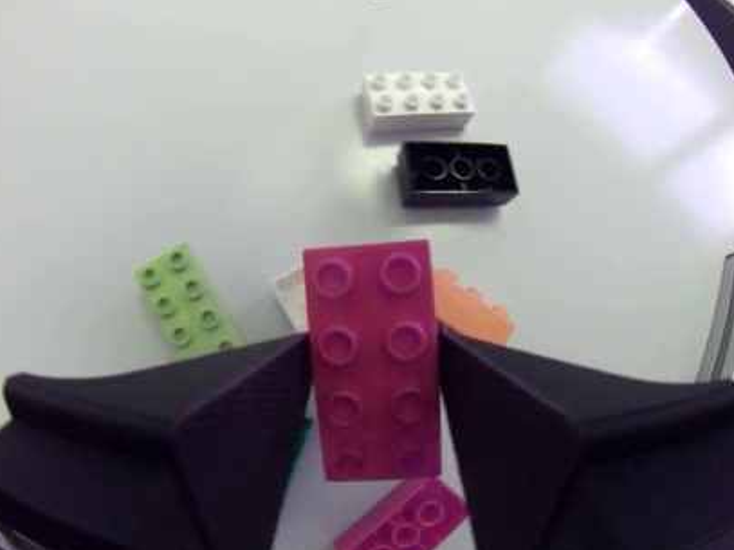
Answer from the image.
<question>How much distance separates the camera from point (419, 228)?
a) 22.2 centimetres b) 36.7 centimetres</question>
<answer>a</answer>
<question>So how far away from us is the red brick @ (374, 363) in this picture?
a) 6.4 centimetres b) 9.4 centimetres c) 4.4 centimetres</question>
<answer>b</answer>
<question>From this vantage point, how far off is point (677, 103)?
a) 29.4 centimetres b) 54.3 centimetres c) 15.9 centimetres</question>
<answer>a</answer>
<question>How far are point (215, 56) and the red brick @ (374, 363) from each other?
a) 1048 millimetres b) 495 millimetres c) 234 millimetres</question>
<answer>c</answer>
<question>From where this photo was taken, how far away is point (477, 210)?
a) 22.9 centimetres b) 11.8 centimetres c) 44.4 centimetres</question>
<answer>a</answer>
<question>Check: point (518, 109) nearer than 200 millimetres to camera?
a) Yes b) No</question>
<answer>b</answer>
